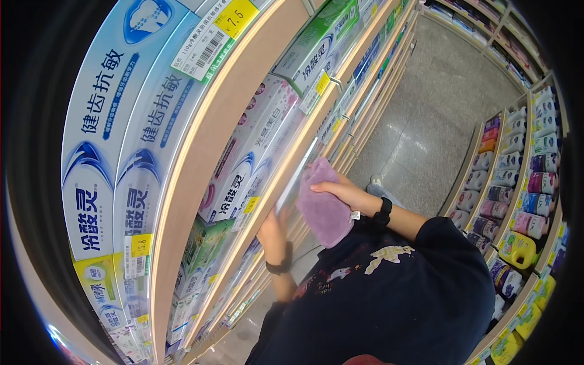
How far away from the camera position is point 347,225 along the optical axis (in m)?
0.35

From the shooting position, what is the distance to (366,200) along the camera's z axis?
1.123 ft

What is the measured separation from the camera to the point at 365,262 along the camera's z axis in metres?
0.25

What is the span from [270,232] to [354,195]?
195mm

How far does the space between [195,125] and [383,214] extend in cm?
34.3

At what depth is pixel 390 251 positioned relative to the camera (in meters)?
0.25

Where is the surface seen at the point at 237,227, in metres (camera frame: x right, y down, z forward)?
(-0.096, 0.086, 0.323)

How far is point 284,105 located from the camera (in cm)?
24.4

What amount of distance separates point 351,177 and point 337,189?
3.731ft

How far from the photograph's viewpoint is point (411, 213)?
32.1 centimetres

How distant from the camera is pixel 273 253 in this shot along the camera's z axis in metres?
0.40

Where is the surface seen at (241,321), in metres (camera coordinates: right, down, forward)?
(-0.653, 1.885, 1.906)

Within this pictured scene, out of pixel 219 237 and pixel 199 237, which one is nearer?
pixel 199 237

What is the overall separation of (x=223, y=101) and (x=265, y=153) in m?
0.15

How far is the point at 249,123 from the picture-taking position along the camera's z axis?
22.6 centimetres

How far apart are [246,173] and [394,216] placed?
289mm

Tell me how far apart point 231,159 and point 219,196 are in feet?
0.18

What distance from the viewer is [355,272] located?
9.66 inches

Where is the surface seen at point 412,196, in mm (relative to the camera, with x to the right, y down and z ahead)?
(962, 128, 1243)
